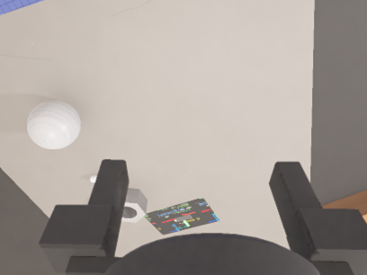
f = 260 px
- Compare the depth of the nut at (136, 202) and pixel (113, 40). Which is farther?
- It's the nut at (136, 202).
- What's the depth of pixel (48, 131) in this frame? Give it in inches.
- 8.1 in from the camera.
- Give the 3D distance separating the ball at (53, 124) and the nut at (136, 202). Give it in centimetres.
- Looks like 13.7 cm.
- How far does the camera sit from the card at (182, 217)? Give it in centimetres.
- 35.1 cm from the camera.
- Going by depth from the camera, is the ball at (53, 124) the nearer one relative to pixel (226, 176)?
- yes
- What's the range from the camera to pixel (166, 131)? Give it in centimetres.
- Looks like 25.7 cm.
